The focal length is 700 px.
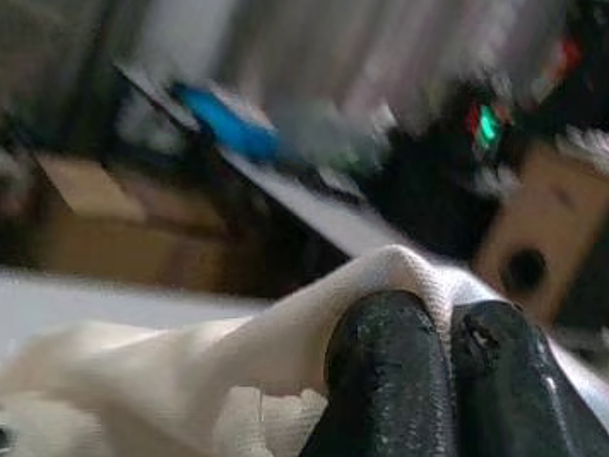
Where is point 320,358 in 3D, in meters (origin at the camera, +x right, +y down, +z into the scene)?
(0.002, 0.018, 0.095)

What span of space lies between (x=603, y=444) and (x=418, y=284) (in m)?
0.033

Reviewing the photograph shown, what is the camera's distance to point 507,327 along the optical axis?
0.082 metres

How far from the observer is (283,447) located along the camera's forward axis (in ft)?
0.306

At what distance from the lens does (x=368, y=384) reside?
70 mm

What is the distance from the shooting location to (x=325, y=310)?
96 millimetres

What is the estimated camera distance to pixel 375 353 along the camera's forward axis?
0.075 meters

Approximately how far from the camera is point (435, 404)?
6.7 cm

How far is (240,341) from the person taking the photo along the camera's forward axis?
10.6 cm

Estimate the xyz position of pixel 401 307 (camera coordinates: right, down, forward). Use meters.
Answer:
(0.012, 0.010, 0.086)

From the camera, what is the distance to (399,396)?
67mm

